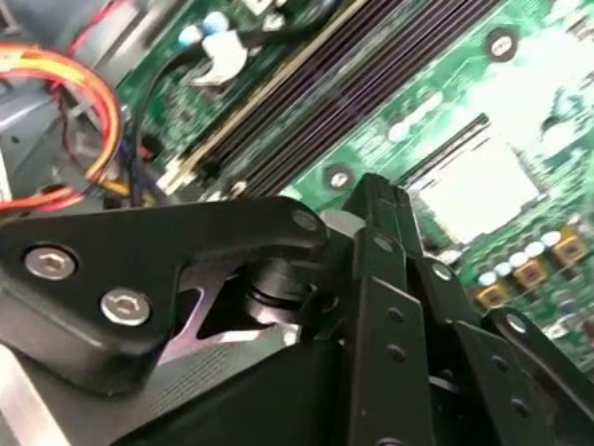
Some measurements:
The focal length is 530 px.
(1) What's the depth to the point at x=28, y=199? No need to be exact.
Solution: 17 cm.
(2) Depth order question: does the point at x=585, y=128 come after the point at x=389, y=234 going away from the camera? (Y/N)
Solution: Y.
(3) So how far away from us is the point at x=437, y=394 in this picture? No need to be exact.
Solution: 9 cm.
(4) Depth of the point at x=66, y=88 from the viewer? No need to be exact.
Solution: 19 cm.
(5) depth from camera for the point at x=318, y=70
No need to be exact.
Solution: 18 cm.
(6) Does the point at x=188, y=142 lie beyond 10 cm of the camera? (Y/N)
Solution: Y.
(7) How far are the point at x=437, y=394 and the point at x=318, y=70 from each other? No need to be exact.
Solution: 13 cm.
